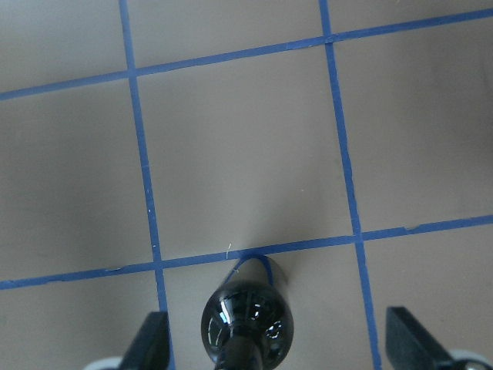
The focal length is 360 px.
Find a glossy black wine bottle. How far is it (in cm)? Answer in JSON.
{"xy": [247, 319], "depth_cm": 25.6}
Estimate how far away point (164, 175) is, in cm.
43.7
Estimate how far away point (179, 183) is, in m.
0.43
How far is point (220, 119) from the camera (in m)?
0.43
